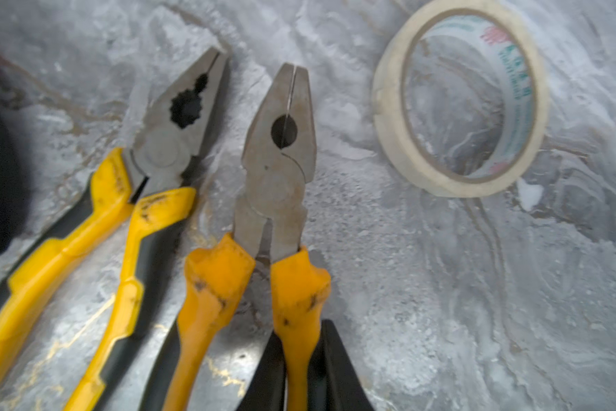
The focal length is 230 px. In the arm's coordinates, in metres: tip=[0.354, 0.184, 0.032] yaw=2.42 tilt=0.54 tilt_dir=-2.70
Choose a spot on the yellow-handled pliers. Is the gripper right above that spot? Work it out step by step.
Yellow-handled pliers: pixel (165, 143)
Spot straight below the gripper: (308, 334)
Offset right in the picture ≈ -0.056 m
Offset up in the picture ≈ 0.071 m
Picture right, in the arm's axes = (cos(yaw), sin(yaw)) = (cos(2.42), sin(2.42)) = (-0.751, 0.661)
Picture up, in the arm's axes = (-sin(yaw), cos(yaw)) = (-0.661, -0.751)
Move = offset right * picture right + offset up * picture up = -0.056 * (-0.751, 0.661) + 0.071 * (-0.661, -0.751) = (-0.005, -0.090) m
Target = tip + move = (0.354, 0.184) + (-0.005, -0.090) = (0.349, 0.094) m
Length of the move = sqrt((-0.005)^2 + (-0.090)^2) = 0.090 m
Lined up (within 0.02 m)? 0.090 >= 0.02, so no
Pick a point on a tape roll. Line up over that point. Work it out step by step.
Tape roll: pixel (459, 99)
Spot straight below the gripper: (308, 334)
Offset right in the picture ≈ 0.096 m
Offset up in the picture ≈ 0.109 m
Picture right, in the arm's axes = (cos(yaw), sin(yaw)) = (cos(2.42), sin(2.42)) = (-0.751, 0.661)
Picture up, in the arm's axes = (-sin(yaw), cos(yaw)) = (-0.661, -0.751)
Move = offset right * picture right + offset up * picture up = 0.096 * (-0.751, 0.661) + 0.109 * (-0.661, -0.751) = (-0.144, -0.018) m
Target = tip + move = (0.354, 0.184) + (-0.144, -0.018) = (0.210, 0.166) m
Length of the move = sqrt((-0.144)^2 + (-0.018)^2) = 0.145 m
Lined up already (within 0.02 m)? 0.145 >= 0.02, so no
